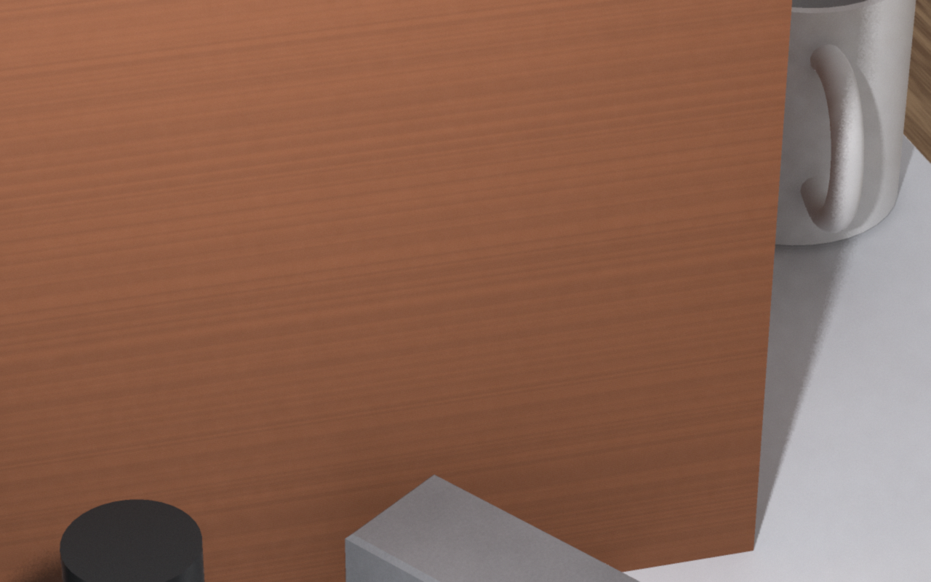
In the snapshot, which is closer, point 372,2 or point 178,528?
point 178,528

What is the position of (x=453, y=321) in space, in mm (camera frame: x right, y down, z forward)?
(-3, 8, 807)

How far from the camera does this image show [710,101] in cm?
78.9

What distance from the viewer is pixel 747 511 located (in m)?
0.868

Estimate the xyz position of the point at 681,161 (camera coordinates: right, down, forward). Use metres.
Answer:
(0.054, -0.032, 0.797)

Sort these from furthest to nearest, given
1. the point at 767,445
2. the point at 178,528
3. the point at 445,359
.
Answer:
the point at 767,445, the point at 445,359, the point at 178,528

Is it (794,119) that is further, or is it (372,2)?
(794,119)

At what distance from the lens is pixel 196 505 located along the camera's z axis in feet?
2.685

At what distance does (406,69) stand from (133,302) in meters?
0.090

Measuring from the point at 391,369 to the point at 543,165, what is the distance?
6.8cm

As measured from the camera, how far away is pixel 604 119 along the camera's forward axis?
30.85 inches

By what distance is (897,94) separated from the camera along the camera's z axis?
0.988 metres

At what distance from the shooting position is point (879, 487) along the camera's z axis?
90.0cm

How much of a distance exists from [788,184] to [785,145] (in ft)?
0.047

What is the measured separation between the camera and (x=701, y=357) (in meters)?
0.834

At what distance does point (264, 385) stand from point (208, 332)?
0.077 feet

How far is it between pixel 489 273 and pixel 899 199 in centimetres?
26.2

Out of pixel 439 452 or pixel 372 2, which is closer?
pixel 372 2

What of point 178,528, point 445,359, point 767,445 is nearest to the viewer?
point 178,528

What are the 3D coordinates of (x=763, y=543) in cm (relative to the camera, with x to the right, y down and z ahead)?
(8.3, 7.0, 87.9)

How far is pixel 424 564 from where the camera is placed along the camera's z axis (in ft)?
2.591

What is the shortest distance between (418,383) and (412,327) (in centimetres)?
1.8

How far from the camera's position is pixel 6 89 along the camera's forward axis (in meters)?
0.736
